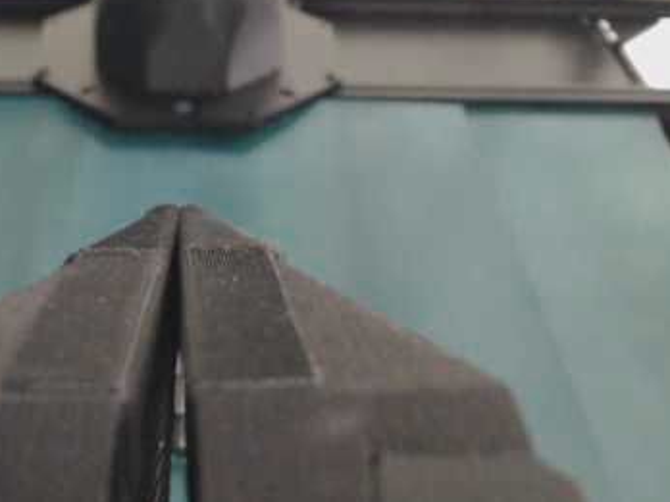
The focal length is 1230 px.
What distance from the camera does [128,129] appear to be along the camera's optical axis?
2.491 ft

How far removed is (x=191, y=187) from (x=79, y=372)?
0.615 meters

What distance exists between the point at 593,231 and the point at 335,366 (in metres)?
0.627

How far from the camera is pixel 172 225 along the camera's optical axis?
0.156 meters

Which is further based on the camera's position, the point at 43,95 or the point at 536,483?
the point at 43,95

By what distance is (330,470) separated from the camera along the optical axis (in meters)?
0.091

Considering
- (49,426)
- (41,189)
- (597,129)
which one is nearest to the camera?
(49,426)

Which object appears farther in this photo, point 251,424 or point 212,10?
point 212,10

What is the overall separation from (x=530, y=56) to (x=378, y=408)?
33.21 inches

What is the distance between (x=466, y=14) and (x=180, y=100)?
0.977 feet

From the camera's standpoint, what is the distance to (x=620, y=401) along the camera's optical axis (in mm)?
588

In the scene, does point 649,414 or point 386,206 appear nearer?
point 649,414

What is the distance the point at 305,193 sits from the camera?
717mm

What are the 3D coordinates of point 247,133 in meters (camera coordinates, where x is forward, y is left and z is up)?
(0.774, 0.055, 0.074)

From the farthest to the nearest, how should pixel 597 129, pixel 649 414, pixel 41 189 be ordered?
pixel 597 129 → pixel 41 189 → pixel 649 414

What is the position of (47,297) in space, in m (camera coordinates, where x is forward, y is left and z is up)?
(0.121, 0.029, -0.005)

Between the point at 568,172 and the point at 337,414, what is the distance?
69.4cm

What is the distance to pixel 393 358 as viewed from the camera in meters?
0.106

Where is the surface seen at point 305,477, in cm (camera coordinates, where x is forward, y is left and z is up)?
(9.0, 0.2, -1.6)

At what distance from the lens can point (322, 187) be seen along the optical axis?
723mm

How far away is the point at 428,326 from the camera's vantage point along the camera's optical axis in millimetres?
619

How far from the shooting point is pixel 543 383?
59.1 cm
